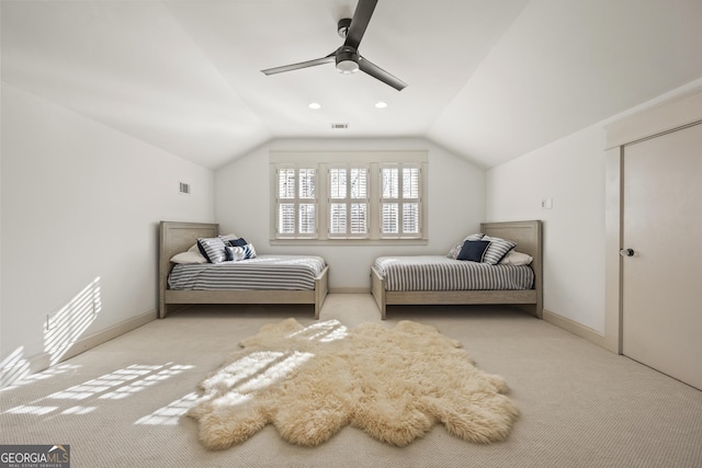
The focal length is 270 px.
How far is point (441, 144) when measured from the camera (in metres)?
4.48

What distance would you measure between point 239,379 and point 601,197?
11.1ft

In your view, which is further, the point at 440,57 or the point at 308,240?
the point at 308,240

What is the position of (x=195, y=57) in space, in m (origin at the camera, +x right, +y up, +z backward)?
(-1.37, 1.56, -2.36)

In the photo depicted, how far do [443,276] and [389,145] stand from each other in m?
2.51

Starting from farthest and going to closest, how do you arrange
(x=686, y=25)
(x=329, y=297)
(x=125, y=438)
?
(x=329, y=297)
(x=686, y=25)
(x=125, y=438)

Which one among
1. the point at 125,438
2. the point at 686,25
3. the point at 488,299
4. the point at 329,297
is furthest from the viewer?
the point at 329,297

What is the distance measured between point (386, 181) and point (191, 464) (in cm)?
415

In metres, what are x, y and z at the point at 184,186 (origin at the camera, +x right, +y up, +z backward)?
(-2.36, 0.67, -3.78)

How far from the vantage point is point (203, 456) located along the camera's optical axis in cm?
120

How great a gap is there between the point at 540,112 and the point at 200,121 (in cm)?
378

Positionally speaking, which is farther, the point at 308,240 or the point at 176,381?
the point at 308,240

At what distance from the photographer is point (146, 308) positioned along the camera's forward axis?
3.07 meters

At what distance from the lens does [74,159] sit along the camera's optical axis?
7.37ft

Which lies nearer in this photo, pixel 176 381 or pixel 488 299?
pixel 176 381

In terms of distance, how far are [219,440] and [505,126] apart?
3.91 meters

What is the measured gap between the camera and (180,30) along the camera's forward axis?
6.84 ft

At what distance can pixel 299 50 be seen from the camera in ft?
7.67

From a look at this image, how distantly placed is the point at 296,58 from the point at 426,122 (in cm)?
219

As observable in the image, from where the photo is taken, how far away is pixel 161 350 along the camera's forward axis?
2.33 meters

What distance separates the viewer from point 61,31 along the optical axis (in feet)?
5.63

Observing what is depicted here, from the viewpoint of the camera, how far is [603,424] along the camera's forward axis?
1.39 m

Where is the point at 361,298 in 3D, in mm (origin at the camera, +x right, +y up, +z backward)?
(161, -999, -4117)
